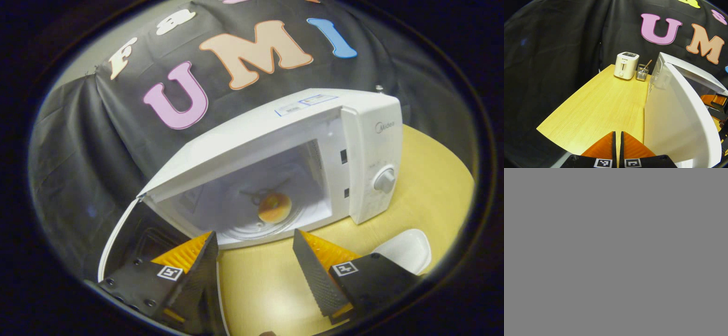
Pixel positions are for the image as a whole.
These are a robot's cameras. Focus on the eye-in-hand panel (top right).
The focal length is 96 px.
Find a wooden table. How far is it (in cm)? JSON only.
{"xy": [603, 108], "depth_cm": 38.3}
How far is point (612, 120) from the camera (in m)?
0.34
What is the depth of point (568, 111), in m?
0.33
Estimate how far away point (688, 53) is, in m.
0.55
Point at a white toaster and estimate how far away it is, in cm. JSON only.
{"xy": [626, 65], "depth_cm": 56.0}
